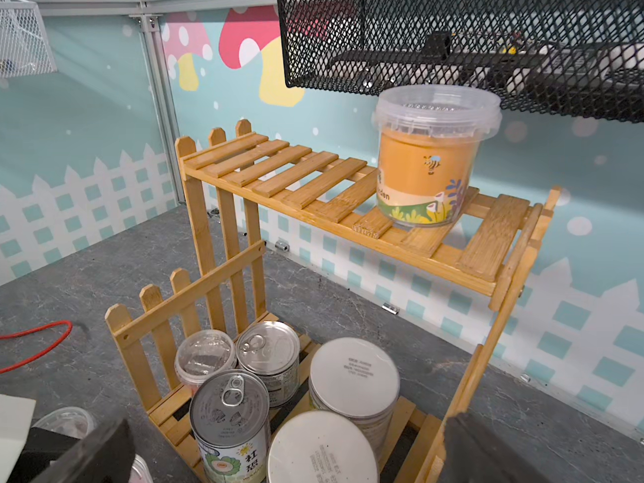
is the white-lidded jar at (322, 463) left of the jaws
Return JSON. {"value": false}
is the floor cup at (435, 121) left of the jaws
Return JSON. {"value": false}
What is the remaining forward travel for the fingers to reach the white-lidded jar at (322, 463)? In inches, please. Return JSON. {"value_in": 3.9}
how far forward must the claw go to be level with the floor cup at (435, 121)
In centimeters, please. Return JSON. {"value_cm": 12.2}
